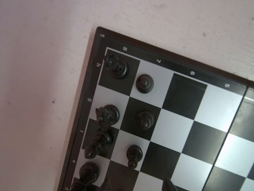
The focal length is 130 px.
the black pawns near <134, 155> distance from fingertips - 3 cm
